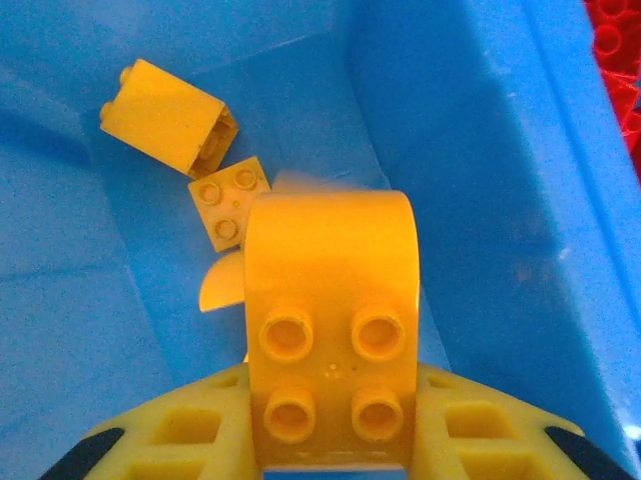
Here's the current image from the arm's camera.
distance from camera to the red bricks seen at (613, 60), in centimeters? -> about 16.9 cm
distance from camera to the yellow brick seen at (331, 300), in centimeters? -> about 6.9 cm
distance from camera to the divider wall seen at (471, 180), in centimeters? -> about 10.2 cm
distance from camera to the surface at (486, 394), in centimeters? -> about 7.2 cm
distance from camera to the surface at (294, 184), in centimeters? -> about 18.4 cm
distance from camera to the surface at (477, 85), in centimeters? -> about 8.5 cm
